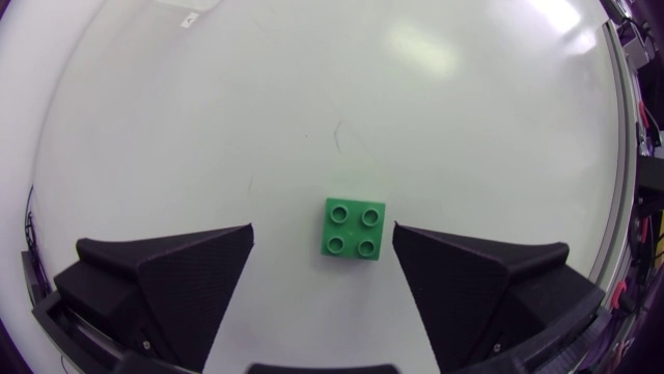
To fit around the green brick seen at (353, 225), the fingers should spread 3 cm.
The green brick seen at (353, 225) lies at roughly 12 cm from the camera.
